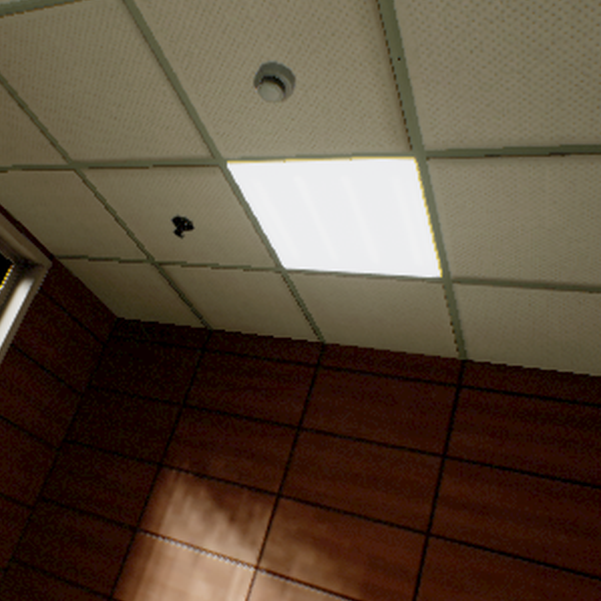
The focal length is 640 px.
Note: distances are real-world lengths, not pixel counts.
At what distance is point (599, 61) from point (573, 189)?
2.15 feet

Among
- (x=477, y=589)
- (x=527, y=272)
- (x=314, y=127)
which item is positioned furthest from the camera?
(x=477, y=589)

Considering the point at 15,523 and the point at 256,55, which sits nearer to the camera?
the point at 256,55

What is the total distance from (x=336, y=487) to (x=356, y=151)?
232cm

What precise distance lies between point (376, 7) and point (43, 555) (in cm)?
437

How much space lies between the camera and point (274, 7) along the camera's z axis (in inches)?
96.1

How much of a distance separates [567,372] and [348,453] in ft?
4.80

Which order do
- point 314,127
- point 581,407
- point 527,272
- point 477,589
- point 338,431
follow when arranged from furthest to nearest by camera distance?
point 338,431 → point 581,407 → point 477,589 → point 527,272 → point 314,127

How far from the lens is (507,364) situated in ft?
14.5

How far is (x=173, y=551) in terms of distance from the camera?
437 centimetres

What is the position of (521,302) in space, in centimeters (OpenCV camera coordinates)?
(118, 2, 372)

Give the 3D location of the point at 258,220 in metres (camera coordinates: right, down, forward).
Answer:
(-0.26, -0.45, 3.69)

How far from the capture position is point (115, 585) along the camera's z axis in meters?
4.35

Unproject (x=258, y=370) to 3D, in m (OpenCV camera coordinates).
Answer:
(-0.35, 0.55, 4.96)

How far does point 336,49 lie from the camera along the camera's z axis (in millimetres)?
2542

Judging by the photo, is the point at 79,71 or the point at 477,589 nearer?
the point at 79,71

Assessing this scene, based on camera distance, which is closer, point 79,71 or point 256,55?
point 256,55

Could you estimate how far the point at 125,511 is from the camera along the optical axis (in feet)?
15.2

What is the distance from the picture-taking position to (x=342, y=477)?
433 cm

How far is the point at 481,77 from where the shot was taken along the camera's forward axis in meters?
2.50

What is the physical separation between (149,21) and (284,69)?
1.92ft

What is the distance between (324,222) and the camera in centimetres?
354

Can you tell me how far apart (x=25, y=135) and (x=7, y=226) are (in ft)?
3.60
